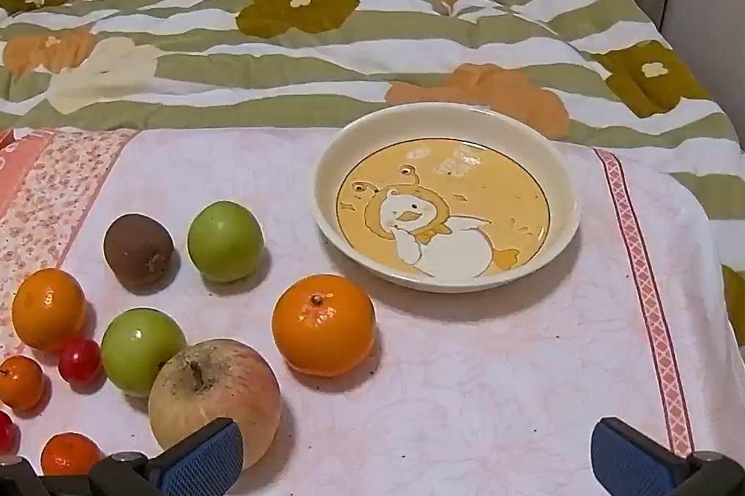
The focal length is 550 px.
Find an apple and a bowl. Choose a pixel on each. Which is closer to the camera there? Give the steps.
Apple: at (211, 380), depth ≈ 25.5 cm
Bowl: at (442, 198), depth ≈ 41.4 cm
Compare the depths: 25.5 < 41.4
Answer: apple
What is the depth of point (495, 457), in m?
0.30
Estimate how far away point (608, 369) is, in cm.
33.4
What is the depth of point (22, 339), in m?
0.30
